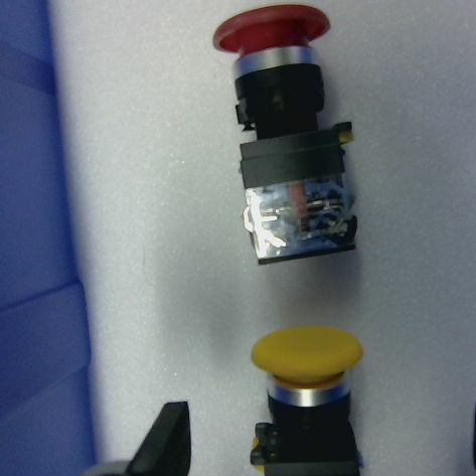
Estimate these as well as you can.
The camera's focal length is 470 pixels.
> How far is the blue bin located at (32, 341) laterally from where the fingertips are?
Left: 3.9 in.
